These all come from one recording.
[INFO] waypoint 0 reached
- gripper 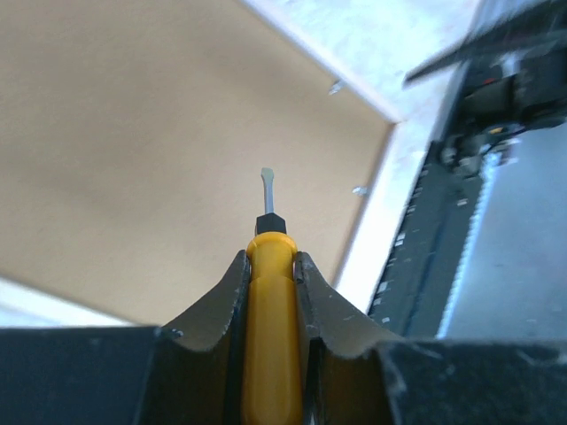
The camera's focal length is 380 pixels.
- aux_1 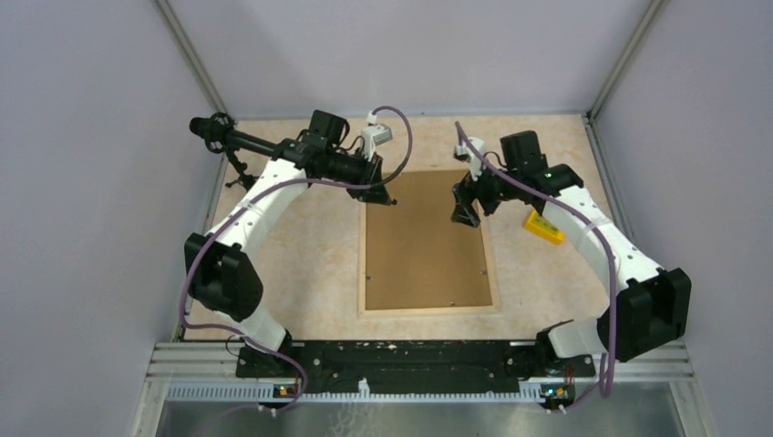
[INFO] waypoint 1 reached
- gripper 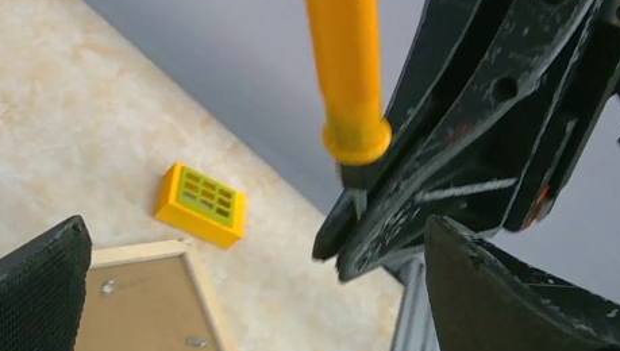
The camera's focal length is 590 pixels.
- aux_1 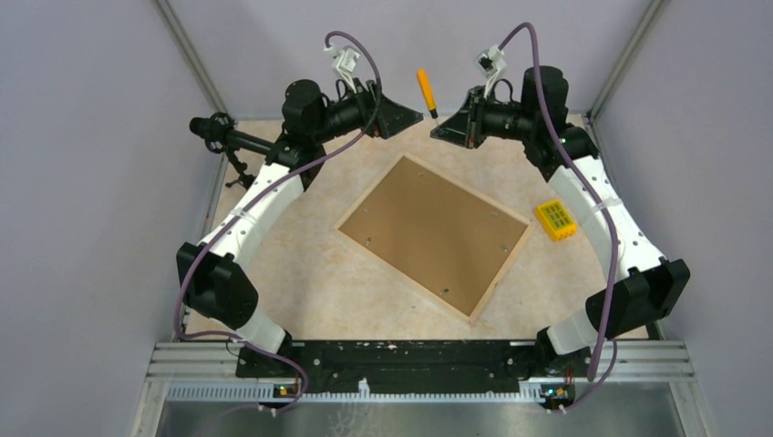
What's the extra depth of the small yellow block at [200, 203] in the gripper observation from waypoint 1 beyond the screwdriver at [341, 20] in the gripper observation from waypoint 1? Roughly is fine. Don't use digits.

fifty-two centimetres

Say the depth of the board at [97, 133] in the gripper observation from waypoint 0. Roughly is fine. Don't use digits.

thirty centimetres

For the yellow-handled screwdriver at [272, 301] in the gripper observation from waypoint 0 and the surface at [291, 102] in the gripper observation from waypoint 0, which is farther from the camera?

the surface at [291, 102] in the gripper observation from waypoint 0

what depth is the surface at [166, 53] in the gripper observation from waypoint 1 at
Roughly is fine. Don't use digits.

eighty-three centimetres

